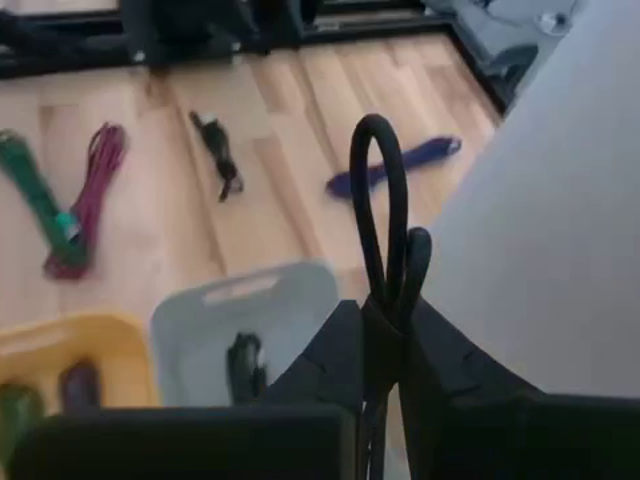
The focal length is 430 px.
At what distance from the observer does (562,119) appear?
11.0cm

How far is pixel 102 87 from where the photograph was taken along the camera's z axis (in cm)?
48.0

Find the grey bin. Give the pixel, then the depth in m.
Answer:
[235,327], 0.373 m

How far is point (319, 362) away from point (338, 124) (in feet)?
1.524

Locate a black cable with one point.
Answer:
(378, 220)

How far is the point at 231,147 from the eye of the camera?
468 millimetres

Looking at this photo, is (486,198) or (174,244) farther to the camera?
(174,244)

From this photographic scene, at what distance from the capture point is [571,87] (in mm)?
108

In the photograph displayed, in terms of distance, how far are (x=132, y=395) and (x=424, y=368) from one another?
0.329 meters

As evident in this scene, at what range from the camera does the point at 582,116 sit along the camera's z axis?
0.343 ft

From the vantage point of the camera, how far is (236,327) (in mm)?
373

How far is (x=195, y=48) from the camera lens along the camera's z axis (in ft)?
1.639

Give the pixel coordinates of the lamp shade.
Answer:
(628, 227)

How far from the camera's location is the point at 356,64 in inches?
22.04

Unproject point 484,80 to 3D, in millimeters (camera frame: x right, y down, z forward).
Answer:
(220, -212, 568)

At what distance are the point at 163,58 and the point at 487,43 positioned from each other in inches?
16.87

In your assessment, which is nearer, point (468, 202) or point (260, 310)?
point (468, 202)

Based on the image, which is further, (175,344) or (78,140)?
(78,140)

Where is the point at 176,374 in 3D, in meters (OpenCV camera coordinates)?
(-0.114, 0.106, 0.343)

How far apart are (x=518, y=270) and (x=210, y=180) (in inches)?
14.37
